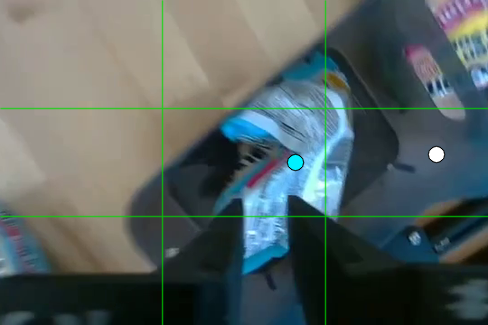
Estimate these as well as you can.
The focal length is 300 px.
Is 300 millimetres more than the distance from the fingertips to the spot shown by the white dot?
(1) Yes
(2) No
1
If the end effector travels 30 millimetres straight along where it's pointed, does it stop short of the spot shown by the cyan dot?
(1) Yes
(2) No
1
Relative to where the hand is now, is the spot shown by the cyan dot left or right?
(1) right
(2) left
1
